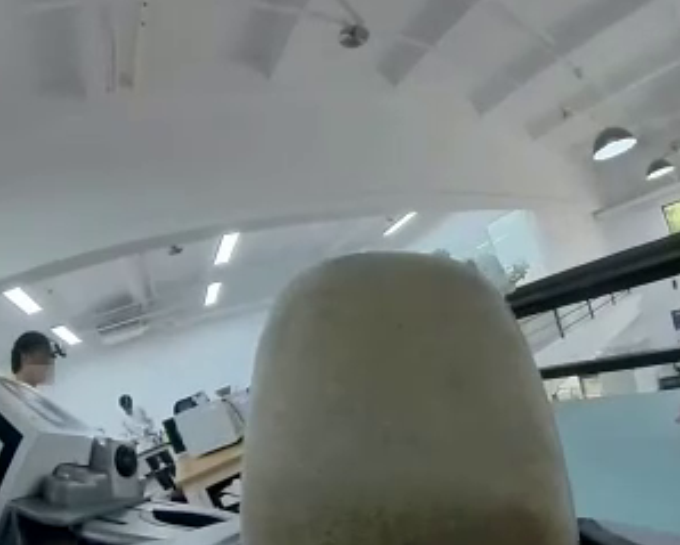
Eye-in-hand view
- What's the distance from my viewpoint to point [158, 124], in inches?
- 100.9 inches
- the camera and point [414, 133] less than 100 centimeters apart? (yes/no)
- No
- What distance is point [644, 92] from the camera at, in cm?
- 341.3 centimeters
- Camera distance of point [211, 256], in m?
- 4.833 meters
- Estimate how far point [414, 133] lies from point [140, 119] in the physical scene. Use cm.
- 252.4 centimeters
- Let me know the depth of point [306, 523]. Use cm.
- 6.4 centimeters
